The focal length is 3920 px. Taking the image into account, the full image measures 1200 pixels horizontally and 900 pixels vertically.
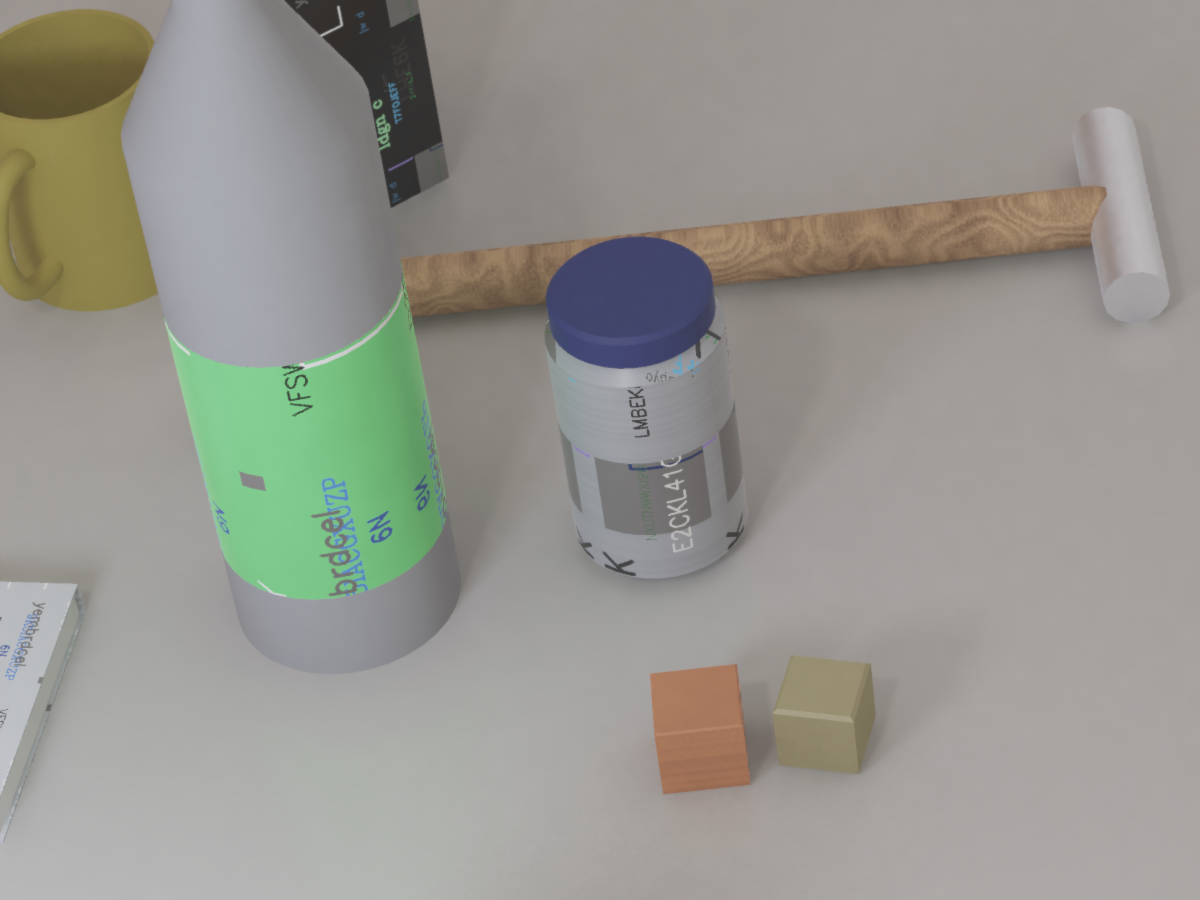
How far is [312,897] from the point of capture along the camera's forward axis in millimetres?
1409

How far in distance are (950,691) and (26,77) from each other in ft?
1.65

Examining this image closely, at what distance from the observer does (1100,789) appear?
140.4cm

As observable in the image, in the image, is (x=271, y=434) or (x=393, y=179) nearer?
(x=271, y=434)

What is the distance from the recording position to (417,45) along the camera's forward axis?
166.2 cm

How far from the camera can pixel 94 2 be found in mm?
1844

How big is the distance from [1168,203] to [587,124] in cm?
26.2

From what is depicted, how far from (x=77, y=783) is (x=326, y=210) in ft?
0.84

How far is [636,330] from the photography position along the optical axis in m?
1.43

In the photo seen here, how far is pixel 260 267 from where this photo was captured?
1359 millimetres

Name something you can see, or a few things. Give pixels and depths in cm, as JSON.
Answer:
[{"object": "mug", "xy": [71, 161], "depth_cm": 161.9}]

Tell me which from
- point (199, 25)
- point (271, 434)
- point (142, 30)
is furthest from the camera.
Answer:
point (142, 30)

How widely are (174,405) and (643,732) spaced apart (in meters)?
0.28

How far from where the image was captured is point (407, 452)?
4.738 ft

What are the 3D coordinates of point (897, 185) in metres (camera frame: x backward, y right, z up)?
(-1.674, 0.127, 0.113)

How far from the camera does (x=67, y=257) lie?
1654mm

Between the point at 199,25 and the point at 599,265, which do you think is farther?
the point at 599,265

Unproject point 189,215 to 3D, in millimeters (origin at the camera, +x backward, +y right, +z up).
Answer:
(-1349, -141, 81)
